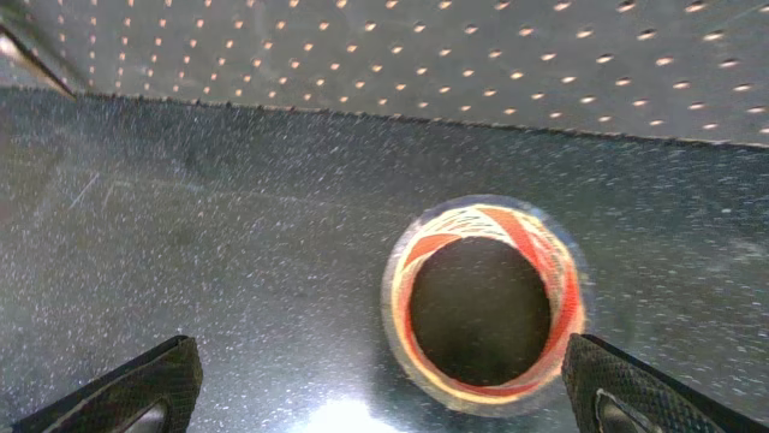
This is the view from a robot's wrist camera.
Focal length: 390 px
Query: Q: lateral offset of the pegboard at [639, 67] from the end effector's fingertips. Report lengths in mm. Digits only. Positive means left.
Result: -122
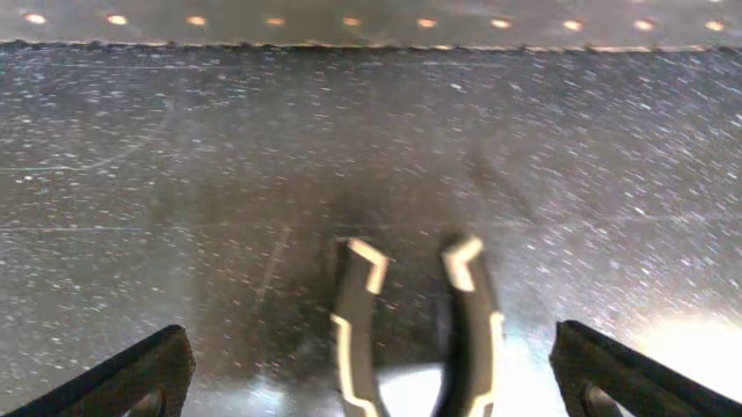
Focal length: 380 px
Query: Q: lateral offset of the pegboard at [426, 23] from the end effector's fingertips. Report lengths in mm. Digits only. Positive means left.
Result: -17
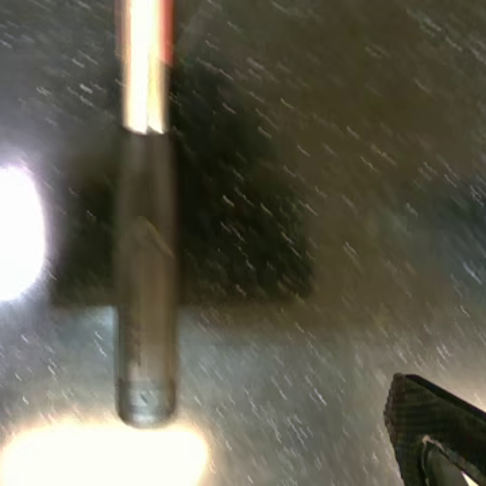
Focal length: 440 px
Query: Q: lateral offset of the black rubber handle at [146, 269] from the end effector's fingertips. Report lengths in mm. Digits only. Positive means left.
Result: 11
